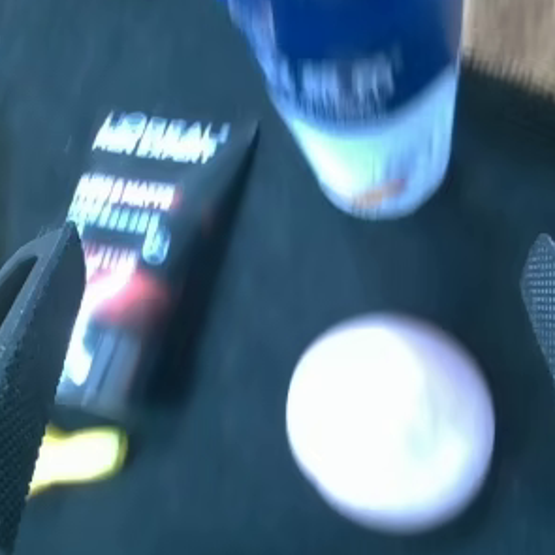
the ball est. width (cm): 6.7
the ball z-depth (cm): 18.8
